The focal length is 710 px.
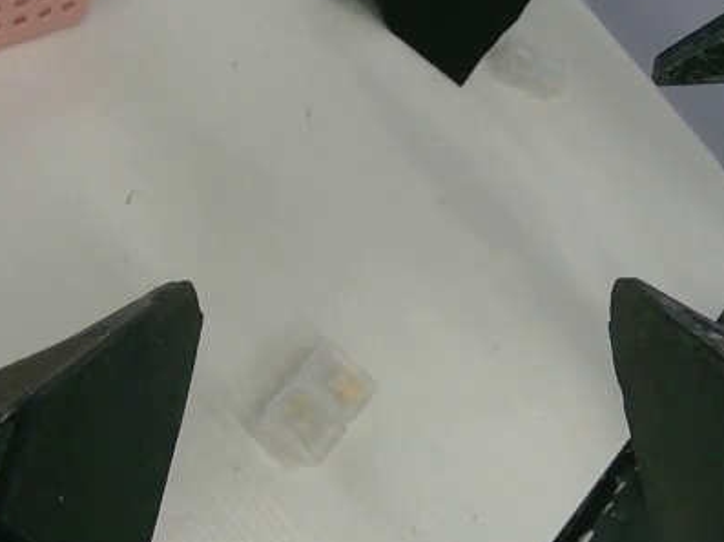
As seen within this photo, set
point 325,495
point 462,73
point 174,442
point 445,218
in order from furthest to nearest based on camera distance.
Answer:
point 462,73 > point 445,218 > point 325,495 > point 174,442

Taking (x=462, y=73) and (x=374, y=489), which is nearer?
(x=374, y=489)

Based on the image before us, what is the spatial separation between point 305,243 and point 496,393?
15.3cm

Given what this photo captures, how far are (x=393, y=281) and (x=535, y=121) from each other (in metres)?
0.215

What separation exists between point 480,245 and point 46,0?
0.309m

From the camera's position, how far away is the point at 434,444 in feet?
1.387

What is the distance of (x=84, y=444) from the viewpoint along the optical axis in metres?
0.102

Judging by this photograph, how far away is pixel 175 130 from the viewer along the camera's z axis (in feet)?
1.425

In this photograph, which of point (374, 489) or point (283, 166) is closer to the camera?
point (374, 489)

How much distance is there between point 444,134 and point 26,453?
0.466 meters

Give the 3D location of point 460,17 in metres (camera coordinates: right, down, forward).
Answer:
(0.078, -0.201, 0.546)

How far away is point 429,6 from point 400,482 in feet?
1.140

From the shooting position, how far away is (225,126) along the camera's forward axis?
45.0 cm

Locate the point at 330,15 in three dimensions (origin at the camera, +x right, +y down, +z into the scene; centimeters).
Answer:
(-2.3, -19.4, 52.7)

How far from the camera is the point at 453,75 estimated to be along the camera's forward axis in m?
0.552

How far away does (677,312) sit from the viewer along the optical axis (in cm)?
11.6

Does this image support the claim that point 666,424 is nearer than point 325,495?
Yes

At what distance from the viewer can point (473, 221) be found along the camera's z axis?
503 mm

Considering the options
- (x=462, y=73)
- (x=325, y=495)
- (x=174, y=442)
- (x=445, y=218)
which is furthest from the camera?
(x=462, y=73)

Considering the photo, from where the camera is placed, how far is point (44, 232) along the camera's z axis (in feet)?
1.247

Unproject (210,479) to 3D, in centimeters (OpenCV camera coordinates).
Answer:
(-7.4, 10.1, 36.7)

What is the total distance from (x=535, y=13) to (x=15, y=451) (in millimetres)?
640

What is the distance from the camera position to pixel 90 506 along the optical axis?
10.5cm
